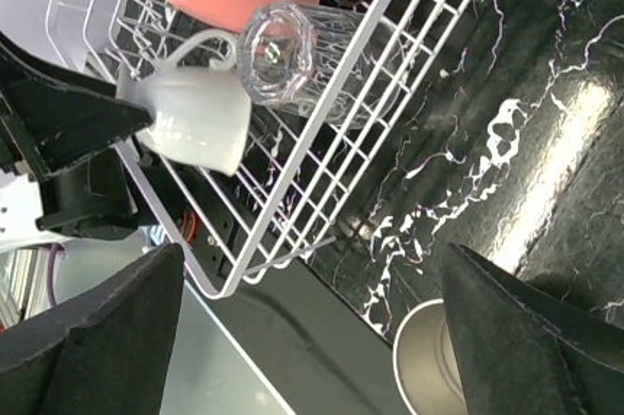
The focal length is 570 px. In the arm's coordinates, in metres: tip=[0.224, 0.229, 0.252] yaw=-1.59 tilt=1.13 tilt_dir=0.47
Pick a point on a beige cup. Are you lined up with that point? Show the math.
Beige cup: pixel (425, 372)
Spot straight below the gripper: (613, 229)
Error right in the picture ≈ -0.089 m
Error up in the picture ≈ -0.085 m
Picture right, in the arm's axes = (cos(yaw), sin(yaw)) = (cos(-1.59), sin(-1.59)) = (-0.019, -1.000)
Picture up, in the arm's axes = (-sin(yaw), cos(yaw)) = (1.000, -0.019)
Move = error right × picture right + error up × picture up = -0.089 × (-0.019, -1.000) + (-0.085) × (1.000, -0.019) = (-0.083, 0.091) m
Target = tip + move = (0.224, 0.229) + (-0.083, 0.091) = (0.141, 0.320) m
Distance to move = √((-0.083)² + 0.091²) = 0.123 m
Lined up (within 0.02 m)? 0.123 ≥ 0.02, so no
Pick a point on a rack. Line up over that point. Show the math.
Rack: pixel (298, 157)
Spot straight below the gripper: (613, 229)
Error right in the picture ≈ -0.136 m
Error up in the picture ≈ 0.042 m
Picture right, in the arm's axes = (cos(yaw), sin(yaw)) = (cos(-1.59), sin(-1.59)) = (-0.019, -1.000)
Picture up, in the arm's axes = (-sin(yaw), cos(yaw)) = (1.000, -0.019)
Move = error right × picture right + error up × picture up = -0.136 × (-0.019, -1.000) + 0.042 × (1.000, -0.019) = (0.045, 0.135) m
Target = tip + move = (0.224, 0.229) + (0.045, 0.135) = (0.269, 0.364) m
Distance to move = √(0.045² + 0.135²) = 0.142 m
Lined up already (within 0.02 m)? 0.142 ≥ 0.02, so no
